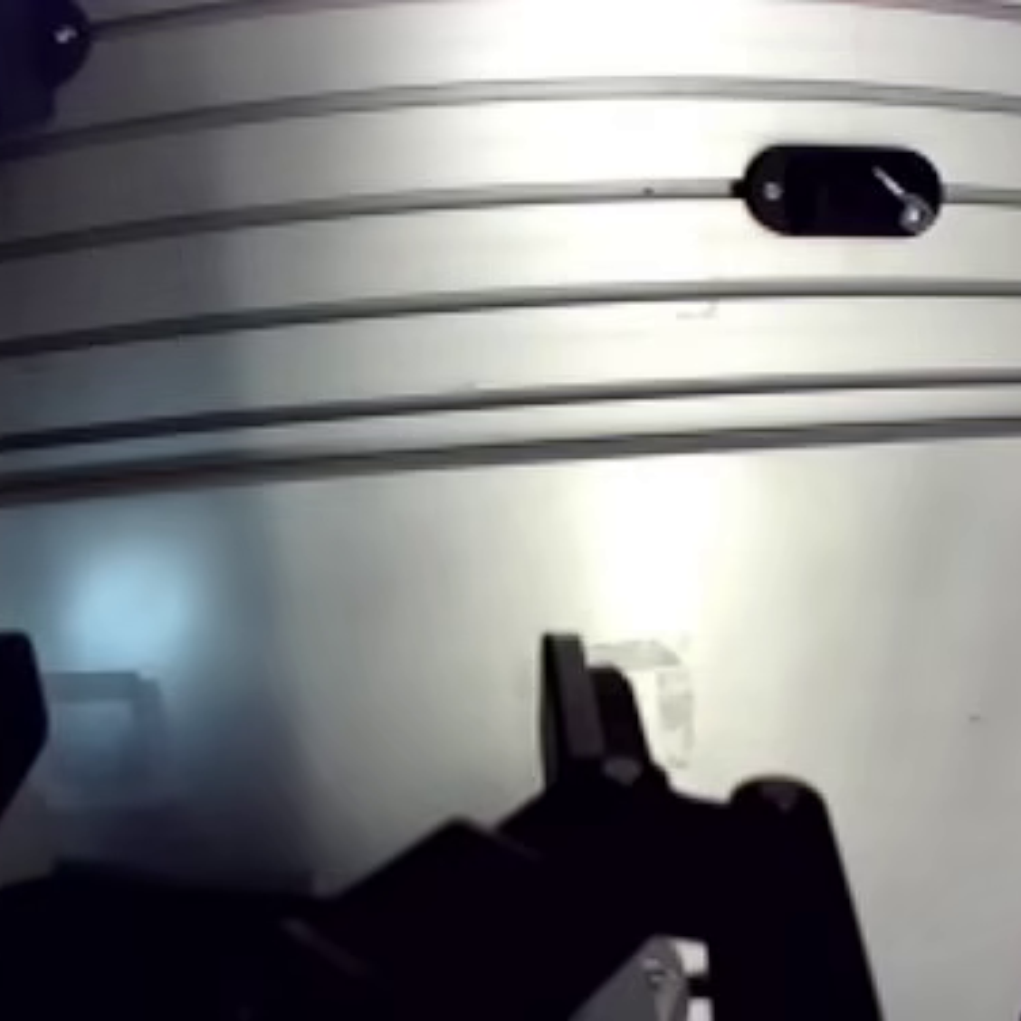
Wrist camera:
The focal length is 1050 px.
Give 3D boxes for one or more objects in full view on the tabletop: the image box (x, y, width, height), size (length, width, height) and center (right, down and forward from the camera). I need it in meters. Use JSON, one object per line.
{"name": "black oval plate", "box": [736, 144, 206, 92], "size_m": [0.105, 0.041, 0.020], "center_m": [0.162, -0.156, 0.471]}

